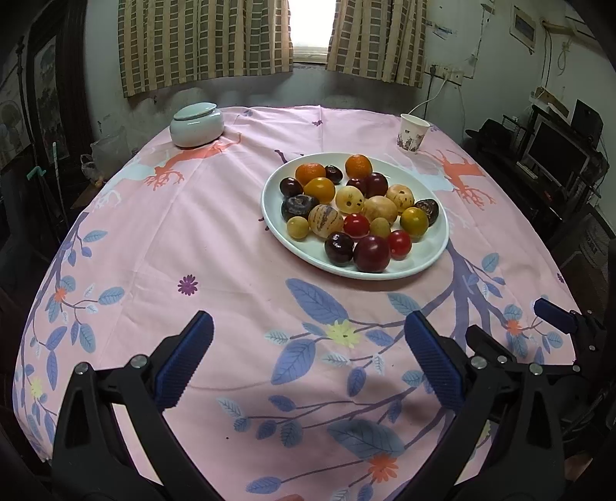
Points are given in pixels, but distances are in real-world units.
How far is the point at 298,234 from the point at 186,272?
0.453 feet

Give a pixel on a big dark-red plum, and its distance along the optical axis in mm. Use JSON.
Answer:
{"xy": [372, 254], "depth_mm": 231}

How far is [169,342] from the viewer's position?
79mm

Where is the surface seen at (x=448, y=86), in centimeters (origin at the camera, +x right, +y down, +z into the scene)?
(77.8, -87.5, 91.5)

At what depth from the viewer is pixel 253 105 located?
3.406 feet

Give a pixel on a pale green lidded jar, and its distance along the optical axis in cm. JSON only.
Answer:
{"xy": [197, 123], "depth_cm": 44.0}

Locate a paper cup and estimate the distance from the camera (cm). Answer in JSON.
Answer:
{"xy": [413, 127], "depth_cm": 43.9}

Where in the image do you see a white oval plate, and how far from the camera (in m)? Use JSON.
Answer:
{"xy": [435, 258], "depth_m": 0.236}

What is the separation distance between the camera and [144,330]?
19.2cm

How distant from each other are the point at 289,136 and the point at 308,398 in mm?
511

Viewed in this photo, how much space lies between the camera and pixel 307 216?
0.288m

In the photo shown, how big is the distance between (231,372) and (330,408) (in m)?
0.091

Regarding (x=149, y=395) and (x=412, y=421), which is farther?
(x=412, y=421)

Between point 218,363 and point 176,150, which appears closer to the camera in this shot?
point 218,363

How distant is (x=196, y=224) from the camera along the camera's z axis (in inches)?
11.79

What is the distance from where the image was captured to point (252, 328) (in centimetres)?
20.9

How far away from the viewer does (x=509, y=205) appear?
0.369 meters

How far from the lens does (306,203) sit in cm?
29.3

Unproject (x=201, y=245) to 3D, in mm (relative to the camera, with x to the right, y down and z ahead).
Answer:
(-132, 1, 275)

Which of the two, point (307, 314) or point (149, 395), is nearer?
point (149, 395)

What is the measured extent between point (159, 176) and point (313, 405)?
0.459 meters
